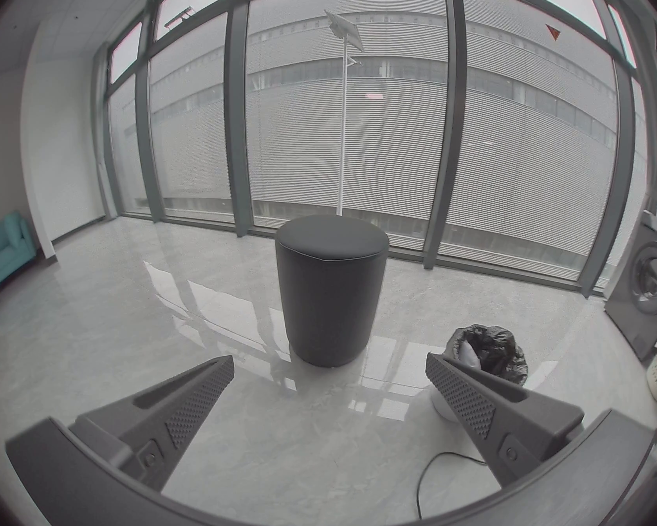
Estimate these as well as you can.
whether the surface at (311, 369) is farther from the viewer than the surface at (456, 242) No
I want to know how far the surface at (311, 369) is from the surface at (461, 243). ~48.0 inches
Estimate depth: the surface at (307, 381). ~24.5 inches
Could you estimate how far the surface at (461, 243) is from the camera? ~48.2 inches
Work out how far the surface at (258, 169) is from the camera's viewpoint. ~56.6 inches
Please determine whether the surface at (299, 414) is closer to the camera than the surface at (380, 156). Yes
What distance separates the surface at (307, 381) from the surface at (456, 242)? ~48.7 inches
